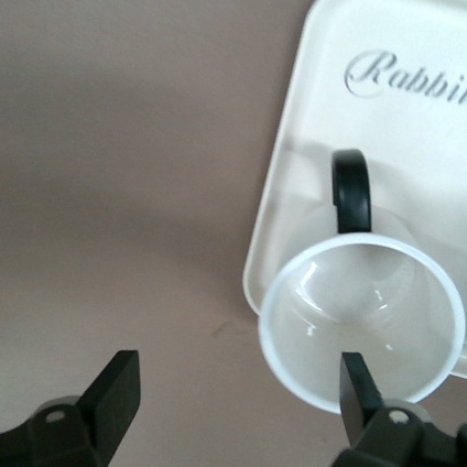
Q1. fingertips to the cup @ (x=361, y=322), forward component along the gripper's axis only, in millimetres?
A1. 115

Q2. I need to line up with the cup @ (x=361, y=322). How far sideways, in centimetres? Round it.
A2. 7 to the right

